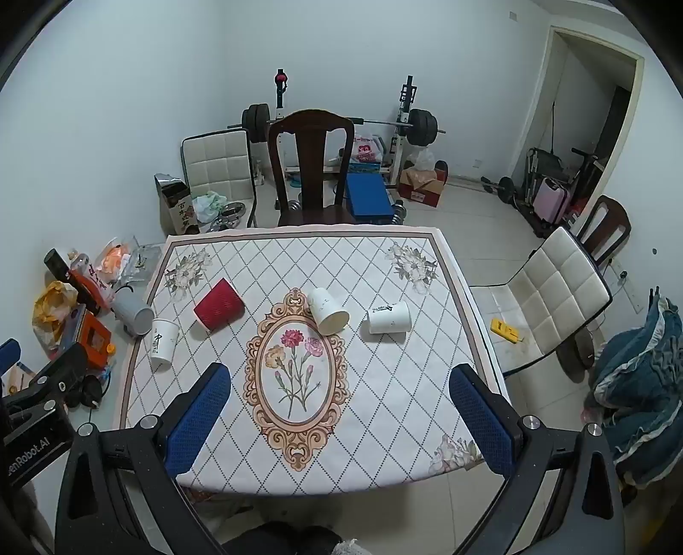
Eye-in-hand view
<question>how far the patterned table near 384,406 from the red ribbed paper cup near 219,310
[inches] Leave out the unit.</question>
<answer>15.3</answer>
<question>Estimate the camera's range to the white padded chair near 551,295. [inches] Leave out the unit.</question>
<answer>31.8</answer>
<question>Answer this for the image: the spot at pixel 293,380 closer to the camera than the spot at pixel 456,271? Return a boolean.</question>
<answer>True</answer>
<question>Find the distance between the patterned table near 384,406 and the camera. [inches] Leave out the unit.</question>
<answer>18.4</answer>
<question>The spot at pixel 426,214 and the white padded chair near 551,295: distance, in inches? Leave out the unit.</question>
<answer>55.3</answer>
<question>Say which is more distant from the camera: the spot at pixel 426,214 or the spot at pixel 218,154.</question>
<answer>spot at pixel 426,214</answer>
